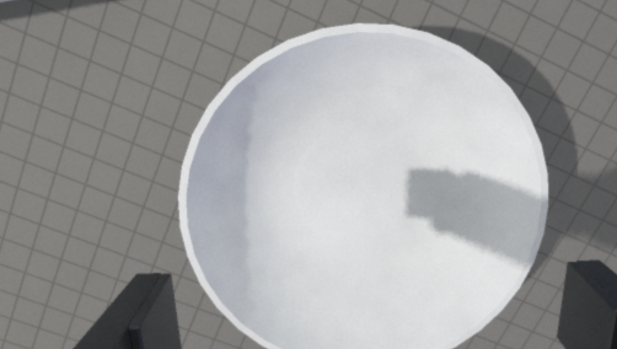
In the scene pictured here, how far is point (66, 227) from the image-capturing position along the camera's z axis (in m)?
0.26

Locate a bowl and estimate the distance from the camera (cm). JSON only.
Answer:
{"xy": [363, 197], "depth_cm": 24.1}

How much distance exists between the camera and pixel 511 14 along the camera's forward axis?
8.56 inches

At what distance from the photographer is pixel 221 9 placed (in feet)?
0.73

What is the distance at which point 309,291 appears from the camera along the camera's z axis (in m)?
0.24

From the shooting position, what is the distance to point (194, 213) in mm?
211

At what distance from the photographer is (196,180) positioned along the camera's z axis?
8.15 inches

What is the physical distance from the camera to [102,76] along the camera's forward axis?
0.23 m

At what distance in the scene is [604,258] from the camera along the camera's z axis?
25.0 centimetres
